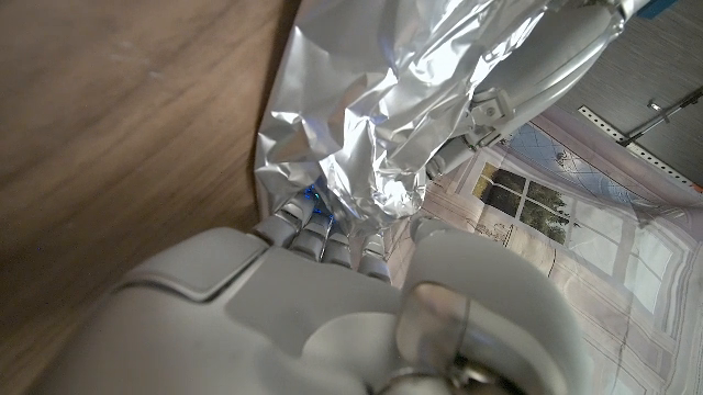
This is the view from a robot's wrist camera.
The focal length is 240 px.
(1) camera to the point at column 645, row 225 distance pls
Options: 62.5 inches | 28.5 inches | 137.0 inches | 13.0 inches
Solution: 28.5 inches
(2) Checking: how far is the point at column 516, row 195 from the point at column 556, row 166?
Options: 8.8 inches | 4.3 inches
Solution: 8.8 inches
(3) What's the z-distance of the point at column 575, row 205 from the camera?
Options: 92.6 inches | 51.8 inches | 29.0 inches | 16.2 inches
Solution: 29.0 inches
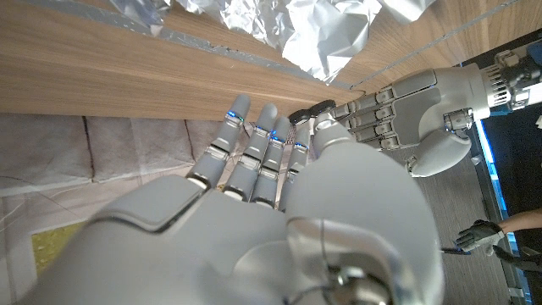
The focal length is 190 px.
(4) camera to the point at column 99, row 170 distance pls
Options: 28.5 inches | 14.4 inches | 56.5 inches | 112.1 inches
Solution: 14.4 inches
(5) Checking: how far is the foil located at column 327, row 30 from the point at column 373, row 97?
Options: 3.7 inches | 15.6 inches | 9.6 inches | 5.9 inches
Solution: 5.9 inches
(6) What's the z-distance of the point at column 119, row 111 from the camera?
Options: 14.7 inches | 52.0 inches | 27.7 inches | 97.6 inches
Solution: 14.7 inches
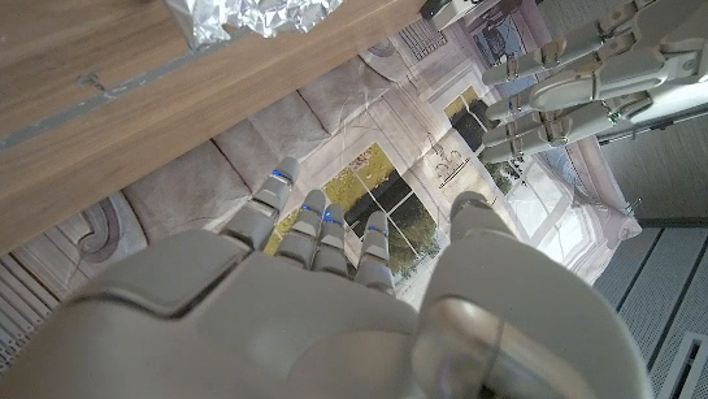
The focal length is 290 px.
(7) camera to the point at column 665, row 21 distance pls
Options: 15.1 inches | 30.0 inches | 7.6 inches
Solution: 7.6 inches
(8) Checking: how far is the point at column 694, row 265 from the point at column 361, row 125?
Options: 244.1 inches | 79.1 inches | 45.0 inches | 139.0 inches
Solution: 79.1 inches
(9) What's the z-distance of the point at column 234, row 35 from the camera?
Options: 6.0 inches | 10.9 inches
Solution: 10.9 inches
